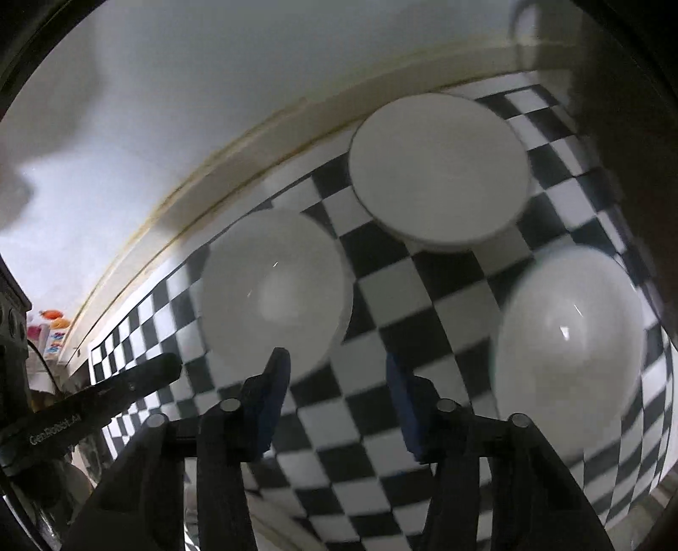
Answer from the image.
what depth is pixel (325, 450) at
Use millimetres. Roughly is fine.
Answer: Its depth is about 186 millimeters.
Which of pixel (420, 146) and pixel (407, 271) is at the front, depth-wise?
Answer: It's pixel (420, 146).
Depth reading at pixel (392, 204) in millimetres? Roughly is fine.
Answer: 130 millimeters, roughly.
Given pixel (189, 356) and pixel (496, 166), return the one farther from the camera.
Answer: Farther: pixel (189, 356)
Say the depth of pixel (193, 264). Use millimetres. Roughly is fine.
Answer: About 258 millimeters.
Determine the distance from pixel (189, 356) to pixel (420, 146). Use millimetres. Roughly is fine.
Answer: Just about 288 millimeters.
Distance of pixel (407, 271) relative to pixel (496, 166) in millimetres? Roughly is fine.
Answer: Approximately 96 millimeters.
